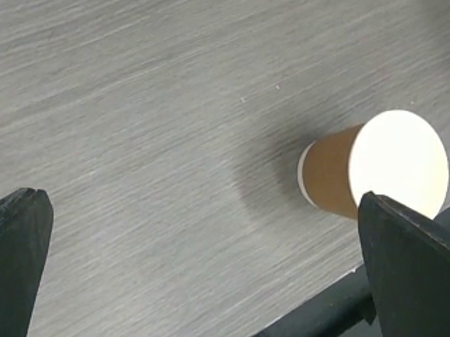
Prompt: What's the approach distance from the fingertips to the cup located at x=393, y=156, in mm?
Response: 147

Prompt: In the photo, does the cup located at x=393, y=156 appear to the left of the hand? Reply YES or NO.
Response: NO

